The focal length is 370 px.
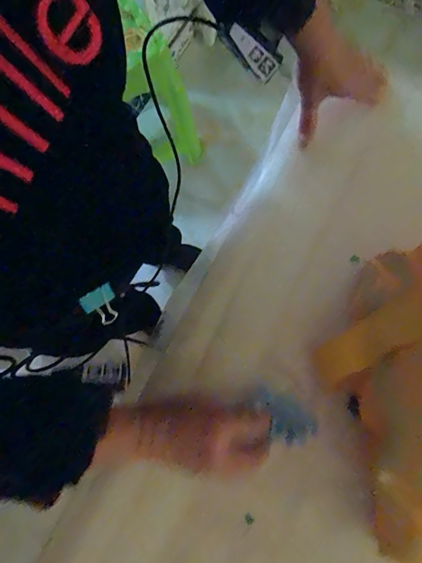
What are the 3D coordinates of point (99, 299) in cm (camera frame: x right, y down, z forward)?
(-11.0, 1.8, 36.1)

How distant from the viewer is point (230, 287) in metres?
0.455

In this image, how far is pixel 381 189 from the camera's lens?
0.469 metres

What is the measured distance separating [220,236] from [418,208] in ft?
0.814

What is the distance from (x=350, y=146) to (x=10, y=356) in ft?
1.515

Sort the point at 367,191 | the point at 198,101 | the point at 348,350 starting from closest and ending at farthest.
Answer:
the point at 348,350, the point at 198,101, the point at 367,191

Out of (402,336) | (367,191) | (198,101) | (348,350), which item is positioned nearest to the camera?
(402,336)

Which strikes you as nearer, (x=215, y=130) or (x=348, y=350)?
(x=348, y=350)

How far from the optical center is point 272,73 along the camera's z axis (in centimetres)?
38.4

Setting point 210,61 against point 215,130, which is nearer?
point 210,61

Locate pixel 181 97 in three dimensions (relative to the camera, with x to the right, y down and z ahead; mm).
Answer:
(-34, -216, 430)

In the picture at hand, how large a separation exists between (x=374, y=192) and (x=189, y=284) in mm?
266

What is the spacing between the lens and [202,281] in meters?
0.456

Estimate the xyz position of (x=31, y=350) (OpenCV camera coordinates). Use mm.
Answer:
(-176, 67, 356)

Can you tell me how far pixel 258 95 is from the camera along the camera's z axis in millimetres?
398

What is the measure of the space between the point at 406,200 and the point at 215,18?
305mm

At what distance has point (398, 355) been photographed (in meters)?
0.341

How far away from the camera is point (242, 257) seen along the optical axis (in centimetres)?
46.7

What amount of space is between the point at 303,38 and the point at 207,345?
0.346 m

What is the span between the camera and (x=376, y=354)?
0.360 meters

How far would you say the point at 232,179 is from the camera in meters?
0.458

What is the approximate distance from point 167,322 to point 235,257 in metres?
0.120
